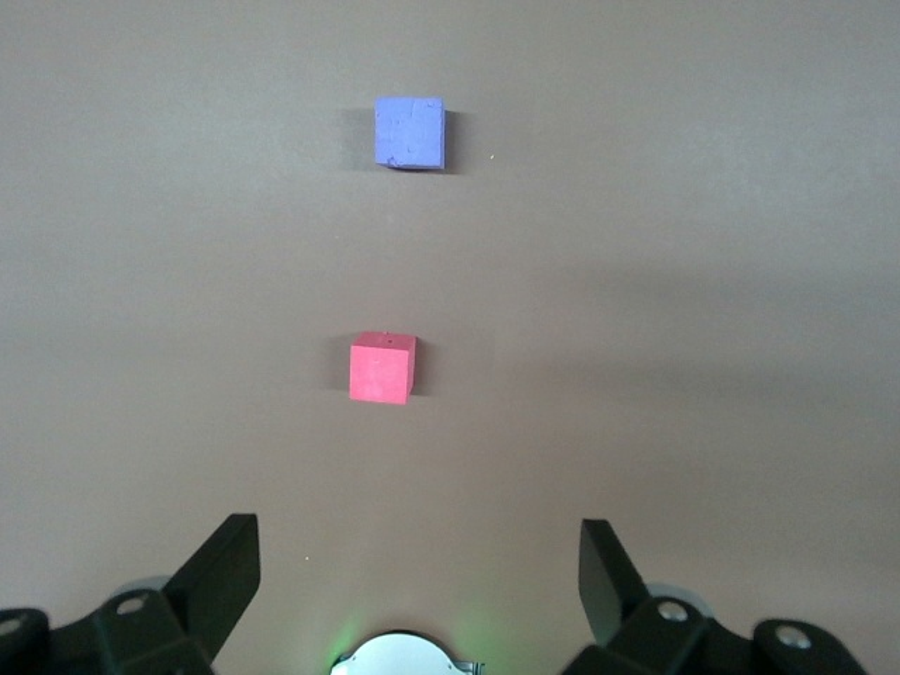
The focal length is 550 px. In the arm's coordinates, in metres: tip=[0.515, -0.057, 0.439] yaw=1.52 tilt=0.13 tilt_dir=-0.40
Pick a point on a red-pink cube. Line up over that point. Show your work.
Red-pink cube: at (383, 357)
Going straight down, the gripper lands at: (463, 313)
Offset right in the image ≈ -0.081 m
Offset up in the image ≈ -0.036 m
Image right, in the arm's axes = (cos(yaw), sin(yaw)) = (cos(1.52), sin(1.52)) = (0.051, 0.999)
Image up, in the arm's axes = (-sin(yaw), cos(yaw)) = (-0.999, 0.051)
Move = offset right × image right + offset up × image up = -0.081 × (0.051, 0.999) + (-0.036) × (-0.999, 0.051) = (0.032, -0.083) m
Target = tip + move = (0.515, -0.057) + (0.032, -0.083) = (0.547, -0.140) m
Distance to move = √(0.032² + (-0.083)²) = 0.089 m
Lined up before the move (within 0.02 m)? 0.089 ≥ 0.02, so no
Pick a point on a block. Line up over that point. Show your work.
Block: at (408, 123)
Going straight down, the gripper lands at: (463, 313)
Offset right in the image ≈ -0.046 m
Offset up in the image ≈ 0.188 m
Image right, in the arm's axes = (cos(yaw), sin(yaw)) = (cos(1.52), sin(1.52)) = (0.051, 0.999)
Image up, in the arm's axes = (-sin(yaw), cos(yaw)) = (-0.999, 0.051)
Move = offset right × image right + offset up × image up = -0.046 × (0.051, 0.999) + 0.188 × (-0.999, 0.051) = (-0.190, -0.036) m
Target = tip + move = (0.515, -0.057) + (-0.190, -0.036) = (0.325, -0.093) m
Distance to move = √((-0.190)² + (-0.036)²) = 0.193 m
Lined up before the move (within 0.02 m)? 0.193 ≥ 0.02, so no
